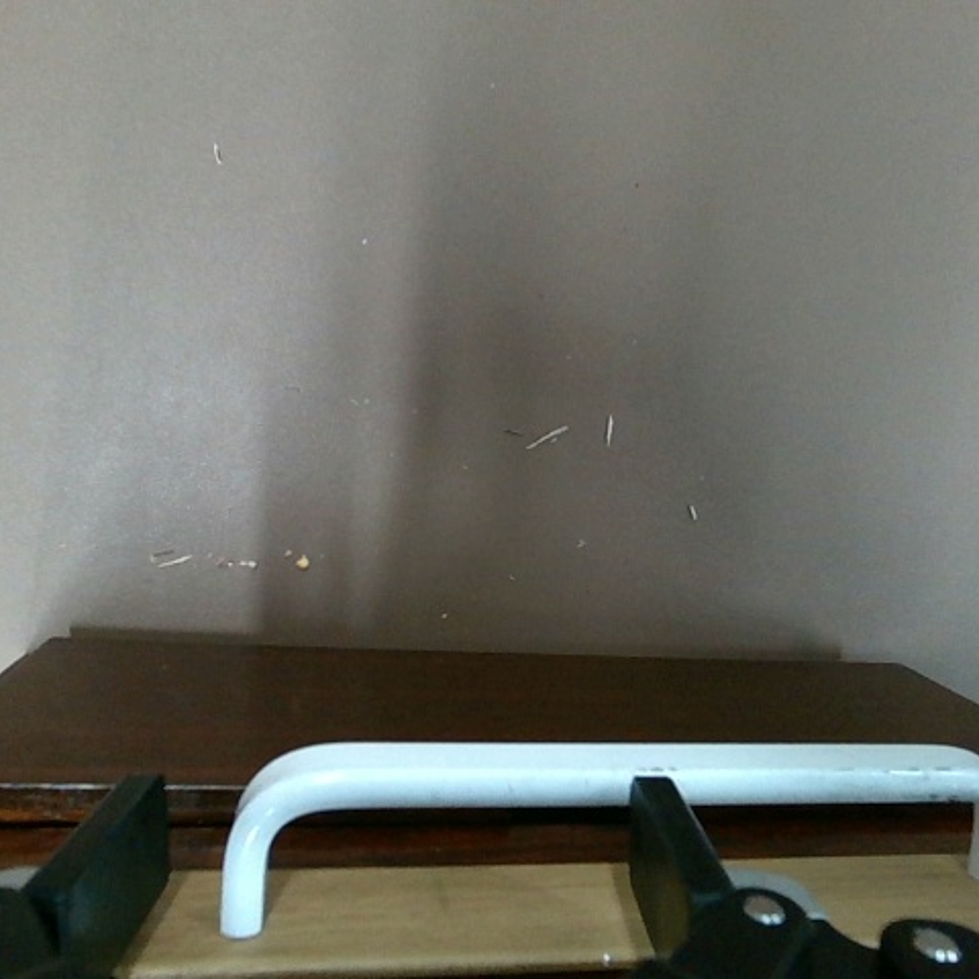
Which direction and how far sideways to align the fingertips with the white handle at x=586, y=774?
Right by 36mm.
